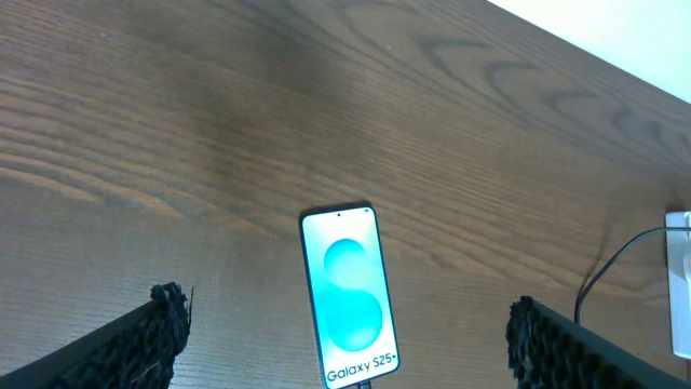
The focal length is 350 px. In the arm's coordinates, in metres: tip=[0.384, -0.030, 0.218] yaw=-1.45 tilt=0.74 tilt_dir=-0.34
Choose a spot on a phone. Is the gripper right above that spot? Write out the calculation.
Phone: pixel (339, 230)
Going straight down, the gripper lands at: (247, 281)
Error right in the picture ≈ 0.078 m
Error up in the picture ≈ 0.046 m
Picture right, in the arm's axes = (cos(yaw), sin(yaw)) = (cos(-1.45), sin(-1.45)) = (0.121, -0.993)
Picture up, in the arm's axes = (-sin(yaw), cos(yaw)) = (0.993, 0.121)
Move = error right · picture right + error up · picture up = 0.078 · (0.121, -0.993) + 0.046 · (0.993, 0.121) = (0.055, -0.072) m
New position = tip + move = (0.384, -0.030) + (0.055, -0.072) = (0.439, -0.102) m
Length of the move = √(0.055² + (-0.072)²) = 0.091 m
Lined up (within 0.02 m)? 0.091 ≥ 0.02, so no
